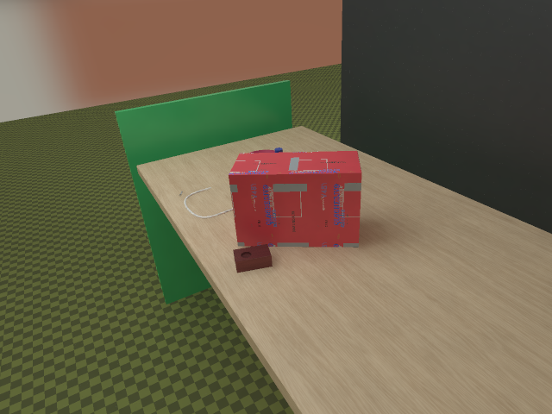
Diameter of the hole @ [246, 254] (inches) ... 0.8
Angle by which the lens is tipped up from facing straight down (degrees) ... 61
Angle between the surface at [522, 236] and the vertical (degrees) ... 90
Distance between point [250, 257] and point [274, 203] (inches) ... 4.4
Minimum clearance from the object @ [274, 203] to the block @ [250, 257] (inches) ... 1.0
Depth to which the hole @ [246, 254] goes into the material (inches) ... 0.2
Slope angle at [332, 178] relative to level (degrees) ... 90
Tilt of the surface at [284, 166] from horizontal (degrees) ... 0
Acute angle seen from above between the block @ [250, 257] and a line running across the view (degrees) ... 12
